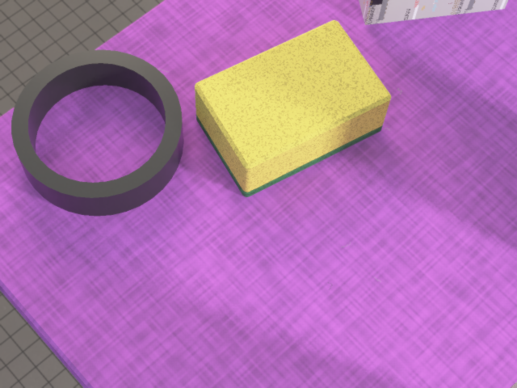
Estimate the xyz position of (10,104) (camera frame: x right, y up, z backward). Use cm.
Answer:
(-39.2, 14.1, -153.0)

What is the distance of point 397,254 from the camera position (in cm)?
53.4

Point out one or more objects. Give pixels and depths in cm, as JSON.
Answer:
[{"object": "sponge", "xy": [291, 107], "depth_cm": 52.8}]

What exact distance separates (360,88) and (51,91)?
0.580ft

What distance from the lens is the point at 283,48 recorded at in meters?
0.544

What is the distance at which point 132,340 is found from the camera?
50.8cm

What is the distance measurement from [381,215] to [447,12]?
145 mm

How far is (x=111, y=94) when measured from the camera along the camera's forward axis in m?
0.571

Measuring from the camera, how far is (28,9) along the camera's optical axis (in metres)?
1.609

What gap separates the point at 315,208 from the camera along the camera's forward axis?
544 mm

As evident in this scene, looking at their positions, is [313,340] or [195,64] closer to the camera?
[313,340]

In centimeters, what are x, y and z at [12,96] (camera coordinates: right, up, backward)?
(-39.1, 15.5, -153.7)

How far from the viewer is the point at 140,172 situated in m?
0.523

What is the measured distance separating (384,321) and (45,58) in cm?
116.6

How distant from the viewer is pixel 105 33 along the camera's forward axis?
1594mm

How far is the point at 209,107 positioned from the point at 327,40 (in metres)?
0.079

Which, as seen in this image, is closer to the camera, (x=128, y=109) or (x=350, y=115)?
(x=350, y=115)

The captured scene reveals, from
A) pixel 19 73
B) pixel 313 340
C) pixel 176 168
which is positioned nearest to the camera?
pixel 313 340
